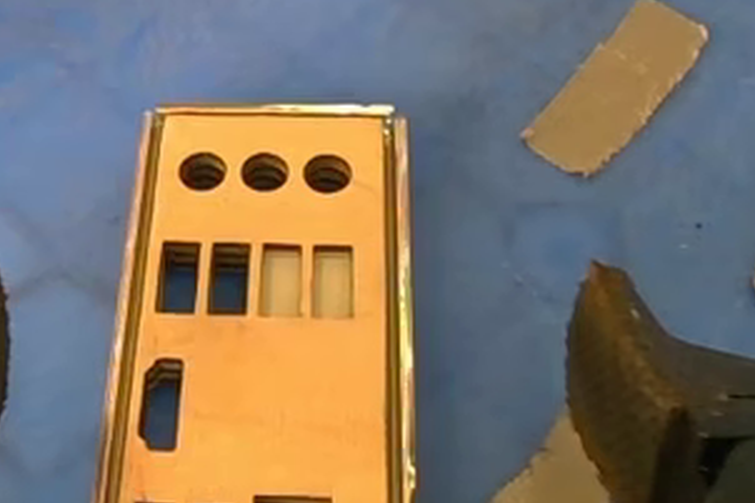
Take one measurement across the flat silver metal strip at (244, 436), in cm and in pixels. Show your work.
True size ≈ 5.1 cm
Edges: (103, 436), (413, 436)
Size in the image = 413 - 103 = 310 px
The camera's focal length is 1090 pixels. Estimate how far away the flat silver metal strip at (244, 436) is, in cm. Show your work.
Depth = focal length * true size / size in the image = 1090 * 5.1 / 310 = 17.9 cm
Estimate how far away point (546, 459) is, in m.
0.182
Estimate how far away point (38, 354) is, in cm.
20.1
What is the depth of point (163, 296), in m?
0.200
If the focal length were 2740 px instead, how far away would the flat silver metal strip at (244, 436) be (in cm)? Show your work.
Depth = focal length * true size / size in the image = 2740 * 5.1 / 310 = 45.1 cm
